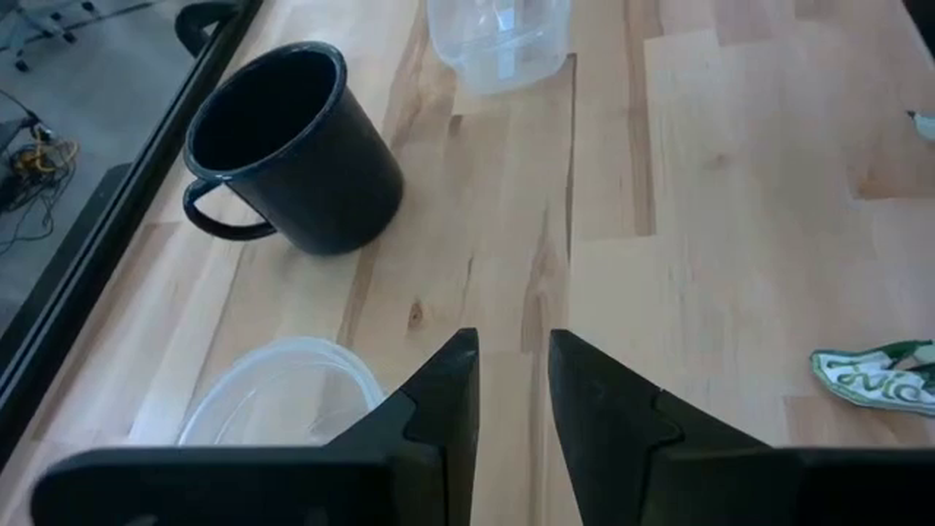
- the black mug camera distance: 24 cm
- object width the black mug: 12 cm
